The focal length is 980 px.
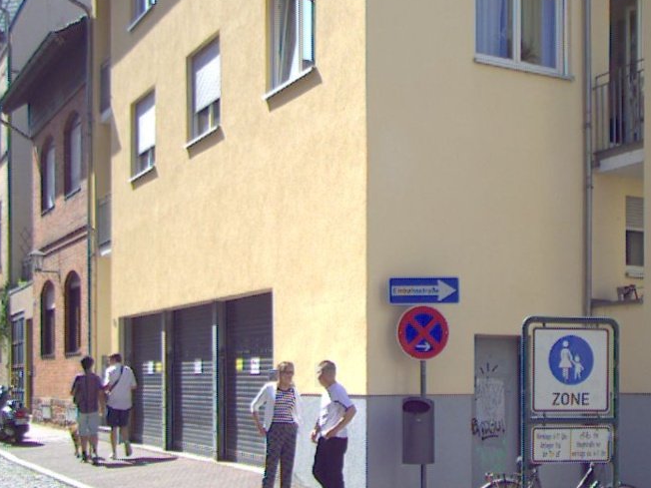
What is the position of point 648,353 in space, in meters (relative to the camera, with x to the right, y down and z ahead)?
(3.80, 1.23, 11.31)

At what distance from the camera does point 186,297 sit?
16.8 meters

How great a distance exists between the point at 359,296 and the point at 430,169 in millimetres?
1723

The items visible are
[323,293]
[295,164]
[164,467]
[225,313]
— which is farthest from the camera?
[225,313]

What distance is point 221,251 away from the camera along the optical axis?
14672mm

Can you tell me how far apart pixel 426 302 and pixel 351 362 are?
1.07 meters

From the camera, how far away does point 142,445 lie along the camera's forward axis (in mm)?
17205

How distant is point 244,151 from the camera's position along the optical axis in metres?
14.1

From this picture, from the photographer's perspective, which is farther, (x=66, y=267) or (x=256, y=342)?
(x=66, y=267)

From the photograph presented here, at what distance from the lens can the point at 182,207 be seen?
53.4 feet

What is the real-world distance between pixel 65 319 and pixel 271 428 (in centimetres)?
1458

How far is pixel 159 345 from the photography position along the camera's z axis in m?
17.6

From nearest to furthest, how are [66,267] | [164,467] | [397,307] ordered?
[397,307] < [164,467] < [66,267]

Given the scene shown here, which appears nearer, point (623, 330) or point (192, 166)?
point (623, 330)

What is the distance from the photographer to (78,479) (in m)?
13.6

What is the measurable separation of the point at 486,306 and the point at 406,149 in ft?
6.62

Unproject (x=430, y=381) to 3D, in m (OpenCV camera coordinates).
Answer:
(1.20, 1.52, 11.15)

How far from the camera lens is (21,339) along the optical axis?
2854 cm

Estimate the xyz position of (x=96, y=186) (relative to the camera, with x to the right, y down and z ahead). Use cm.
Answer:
(-489, -115, 2177)

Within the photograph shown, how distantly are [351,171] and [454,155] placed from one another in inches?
52.3

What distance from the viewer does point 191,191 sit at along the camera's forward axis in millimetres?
15931

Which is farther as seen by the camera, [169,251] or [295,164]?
[169,251]

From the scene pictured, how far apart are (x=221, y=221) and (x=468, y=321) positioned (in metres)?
4.71
